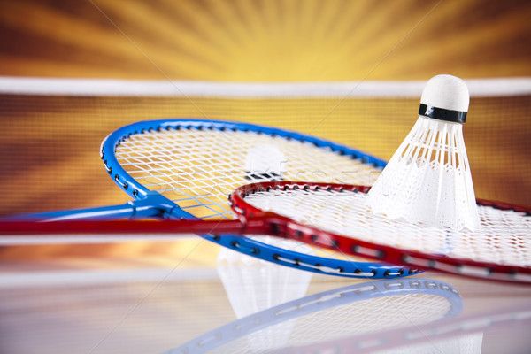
Judging by eye, the shuttlecock seen at column 431, row 164 is 0.424 m from the camera.
From where the picture was taken, the black band on shuttlecock seen at column 442, row 113 is about 0.386 m away.
From the shuttlecock seen at column 431, row 164 to the shuttlecock cork tip seen at column 445, row 99 it is 0.052 m.
In camera coordinates, the shuttlecock cork tip seen at column 445, row 99 has a depth of 0.383 m.
From where the picture was taken, the surface at column 434, row 208 is about 0.409 m away.
